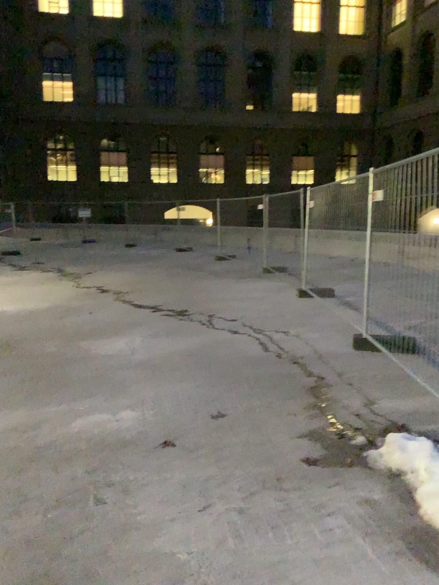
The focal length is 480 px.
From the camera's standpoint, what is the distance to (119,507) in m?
2.45

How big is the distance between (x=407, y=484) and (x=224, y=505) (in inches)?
39.4

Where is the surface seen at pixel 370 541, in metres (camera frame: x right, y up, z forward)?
(0.68, -1.15, 2.18)

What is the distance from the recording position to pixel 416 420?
345 centimetres

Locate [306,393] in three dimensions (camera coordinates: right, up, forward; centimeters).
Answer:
(74, -90, 407)

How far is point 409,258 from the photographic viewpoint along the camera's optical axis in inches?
166

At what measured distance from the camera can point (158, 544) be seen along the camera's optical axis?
218cm

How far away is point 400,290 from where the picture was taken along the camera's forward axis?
429cm

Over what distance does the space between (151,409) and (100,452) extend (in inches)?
29.4

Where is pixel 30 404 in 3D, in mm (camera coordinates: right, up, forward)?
(-1492, -936, 3824)

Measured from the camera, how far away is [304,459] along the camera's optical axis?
9.65ft

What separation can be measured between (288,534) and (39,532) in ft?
3.79

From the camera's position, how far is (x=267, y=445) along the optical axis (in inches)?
123

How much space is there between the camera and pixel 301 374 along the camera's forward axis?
453cm

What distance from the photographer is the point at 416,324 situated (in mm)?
4117

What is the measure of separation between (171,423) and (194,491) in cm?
92

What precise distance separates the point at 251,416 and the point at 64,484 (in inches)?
57.2
